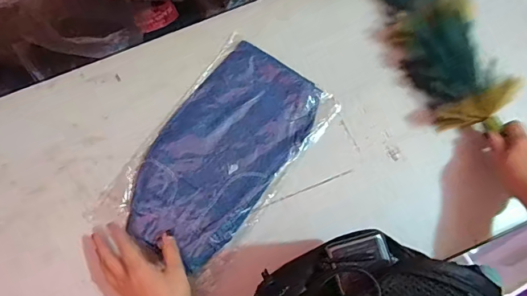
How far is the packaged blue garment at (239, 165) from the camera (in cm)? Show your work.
Edges: (292, 70), (140, 246)
Real size ≈ 31.6 cm
Size in pixels = sqrt((292 - 140)^2 + (246 - 70)^2) = 233 px
Focal length ≈ 420 px
Distance = focal length * real size / size in pixels = 420 * 31.6 / 233 = 57.0 cm
